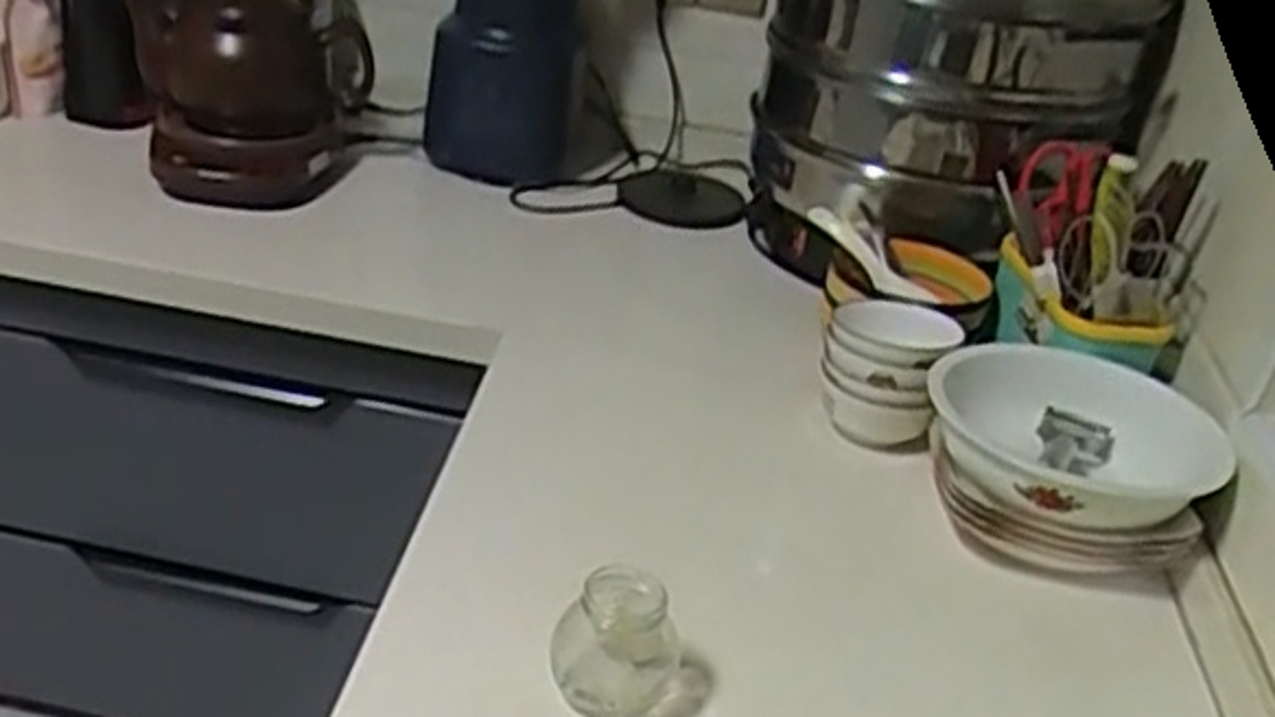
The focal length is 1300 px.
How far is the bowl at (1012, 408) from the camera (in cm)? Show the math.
Edge pixels: (928, 373), (1234, 475)
True span ≈ 25.4 cm
Span in the image = √((1234 − 928)² + (475 − 373)²) = 323 px
Depth = focal length × true span / span in the image = 1300 × 25.4 / 323 = 102.2 cm
